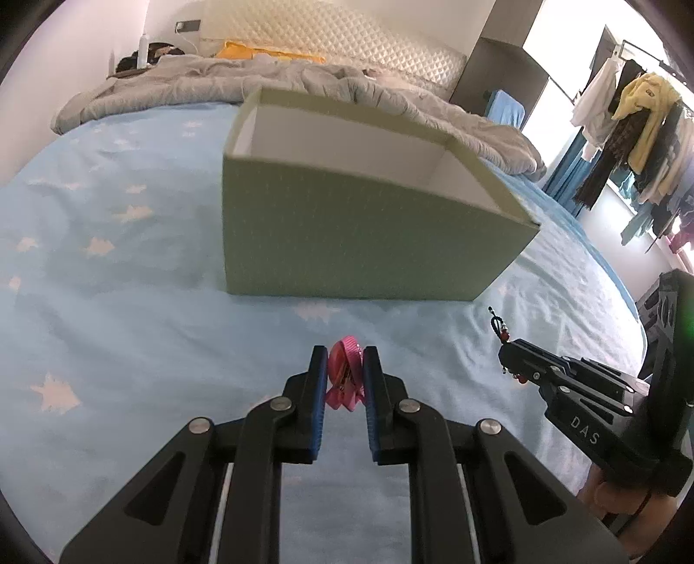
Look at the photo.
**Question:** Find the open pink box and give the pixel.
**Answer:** No open pink box visible.

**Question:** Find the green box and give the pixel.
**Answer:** (360, 234)

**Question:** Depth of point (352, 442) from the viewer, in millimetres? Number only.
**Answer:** 135

